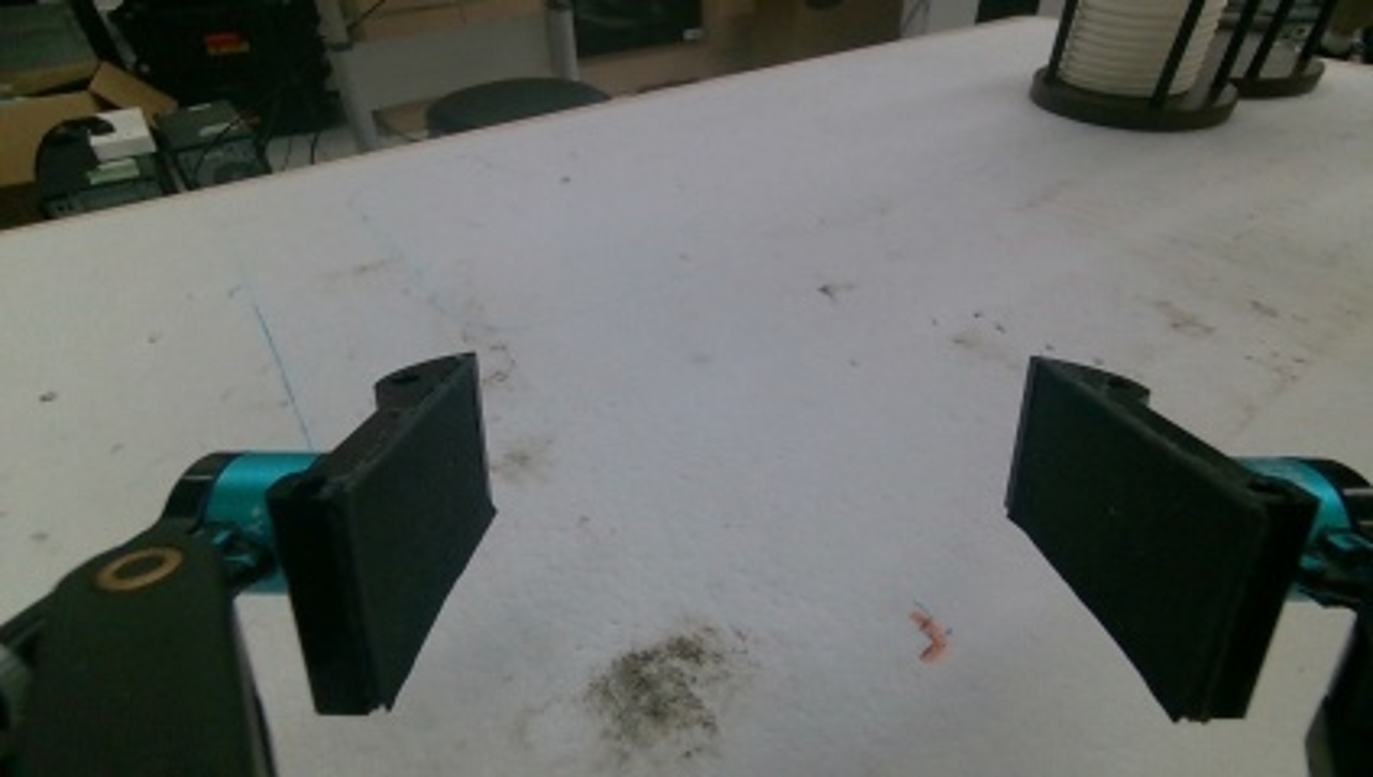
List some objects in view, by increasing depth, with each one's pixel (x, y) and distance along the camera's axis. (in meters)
black electronic device: [137, 662], 0.054 m
black electronic device: [1186, 555], 0.079 m
black lantern: [1115, 63], 0.383 m
black lantern: [1264, 66], 0.428 m
black electronic device: [69, 173], 1.177 m
black round stool: [510, 98], 1.206 m
black electronic device: [205, 144], 1.295 m
black electronic device: [267, 59], 1.989 m

